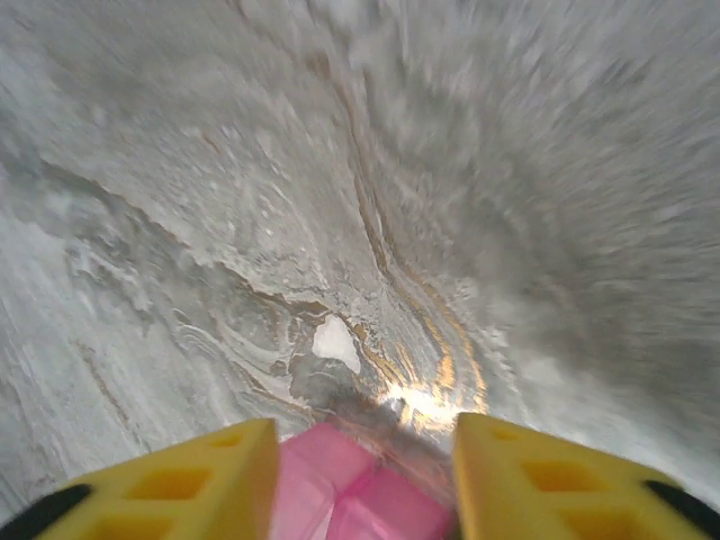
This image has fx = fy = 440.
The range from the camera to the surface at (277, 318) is 16.8 centimeters.
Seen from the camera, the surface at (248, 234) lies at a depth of 17.1 centimeters.
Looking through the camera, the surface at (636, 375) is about 9.9 centimeters away.
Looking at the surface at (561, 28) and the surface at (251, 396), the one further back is the surface at (251, 396).
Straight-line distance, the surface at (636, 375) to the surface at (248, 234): 13.4 centimeters.
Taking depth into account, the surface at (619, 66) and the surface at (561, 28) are 1.5 centimeters apart.
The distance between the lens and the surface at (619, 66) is 9.1 centimeters.
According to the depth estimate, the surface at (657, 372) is 9.6 centimeters from the camera.
